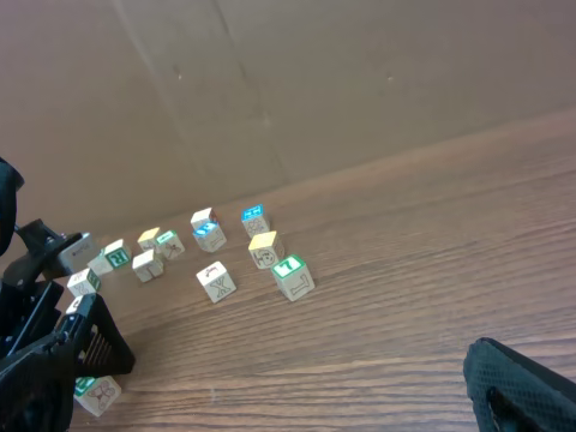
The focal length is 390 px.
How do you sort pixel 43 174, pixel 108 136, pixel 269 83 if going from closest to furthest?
pixel 269 83 < pixel 108 136 < pixel 43 174

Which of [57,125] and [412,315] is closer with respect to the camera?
[412,315]

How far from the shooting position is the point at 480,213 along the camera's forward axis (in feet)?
1.331

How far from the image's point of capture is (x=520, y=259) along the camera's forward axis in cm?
33.2

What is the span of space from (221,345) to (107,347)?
0.104 m

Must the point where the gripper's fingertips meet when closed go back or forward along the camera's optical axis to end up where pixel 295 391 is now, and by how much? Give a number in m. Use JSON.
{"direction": "forward", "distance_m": 0.207}

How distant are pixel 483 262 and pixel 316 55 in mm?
359

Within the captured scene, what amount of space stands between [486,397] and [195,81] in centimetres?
59.1

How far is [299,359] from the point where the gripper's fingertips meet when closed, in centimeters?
24.8

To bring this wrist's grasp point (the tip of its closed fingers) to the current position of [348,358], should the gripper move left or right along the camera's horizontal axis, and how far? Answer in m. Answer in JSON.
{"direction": "right", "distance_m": 0.050}

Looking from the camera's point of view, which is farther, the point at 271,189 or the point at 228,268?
the point at 271,189

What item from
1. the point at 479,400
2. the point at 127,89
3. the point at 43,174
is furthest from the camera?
the point at 43,174

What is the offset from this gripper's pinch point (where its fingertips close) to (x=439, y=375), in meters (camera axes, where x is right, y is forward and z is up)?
(0.107, 0.177, -0.076)

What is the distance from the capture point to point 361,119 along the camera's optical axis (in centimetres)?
58.2

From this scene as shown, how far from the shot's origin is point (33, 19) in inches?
22.82

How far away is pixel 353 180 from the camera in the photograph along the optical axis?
577 millimetres

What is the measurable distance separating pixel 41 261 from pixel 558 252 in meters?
0.438

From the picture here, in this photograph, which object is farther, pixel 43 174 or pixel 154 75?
pixel 43 174

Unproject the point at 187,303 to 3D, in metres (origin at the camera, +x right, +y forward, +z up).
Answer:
(-0.119, 0.460, -0.103)

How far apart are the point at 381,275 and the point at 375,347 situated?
3.40 inches

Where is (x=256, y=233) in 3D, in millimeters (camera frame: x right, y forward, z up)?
(-44, 535, -24)

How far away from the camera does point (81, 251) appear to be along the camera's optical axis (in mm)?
355

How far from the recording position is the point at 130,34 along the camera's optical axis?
56.9cm

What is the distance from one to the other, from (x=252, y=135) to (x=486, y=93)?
343mm

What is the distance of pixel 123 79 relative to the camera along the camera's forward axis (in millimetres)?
607

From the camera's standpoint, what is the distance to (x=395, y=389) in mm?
274

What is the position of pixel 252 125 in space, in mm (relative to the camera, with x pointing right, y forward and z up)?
(-56, 614, 143)
